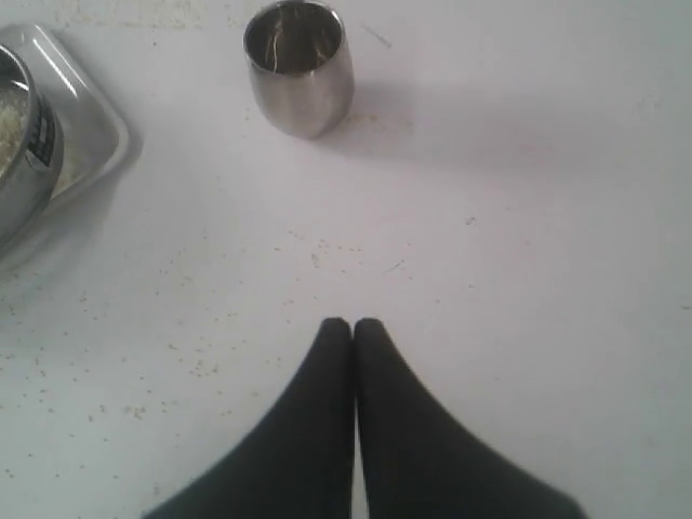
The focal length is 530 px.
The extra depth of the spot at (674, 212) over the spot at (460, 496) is 30 cm.
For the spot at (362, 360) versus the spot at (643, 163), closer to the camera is the spot at (362, 360).
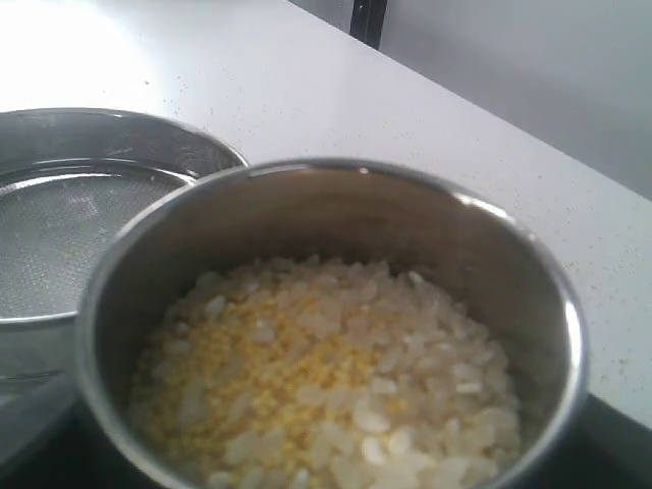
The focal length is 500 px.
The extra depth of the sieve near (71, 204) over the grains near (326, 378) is 25 cm.
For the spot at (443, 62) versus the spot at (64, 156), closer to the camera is the spot at (64, 156).
